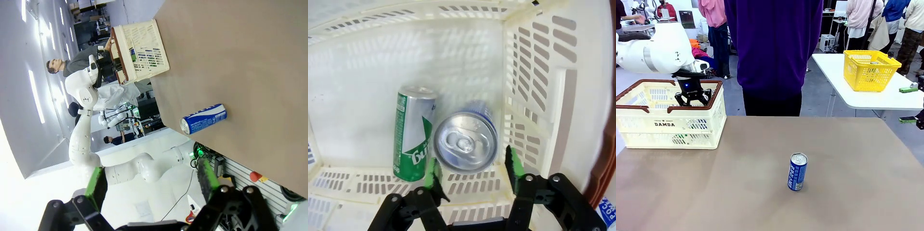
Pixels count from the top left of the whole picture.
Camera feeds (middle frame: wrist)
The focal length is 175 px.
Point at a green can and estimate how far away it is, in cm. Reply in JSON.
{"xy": [411, 136], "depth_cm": 21.7}
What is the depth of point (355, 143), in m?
0.265
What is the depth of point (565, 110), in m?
0.114
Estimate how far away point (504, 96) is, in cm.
25.4
